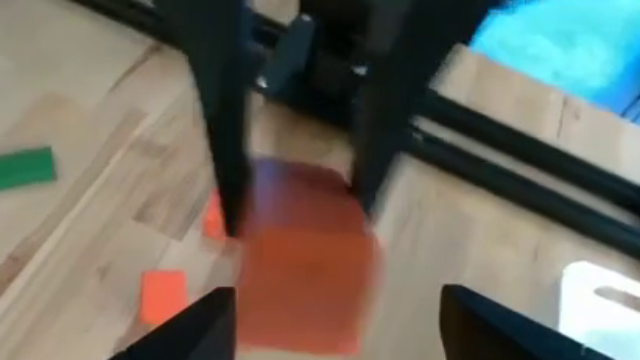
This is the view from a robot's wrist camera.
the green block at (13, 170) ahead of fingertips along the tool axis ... 28.2 centimetres
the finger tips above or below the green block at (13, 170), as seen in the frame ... below
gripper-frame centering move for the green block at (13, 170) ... left 23.3 centimetres / down 4.6 centimetres
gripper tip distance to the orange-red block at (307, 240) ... 1.6 centimetres
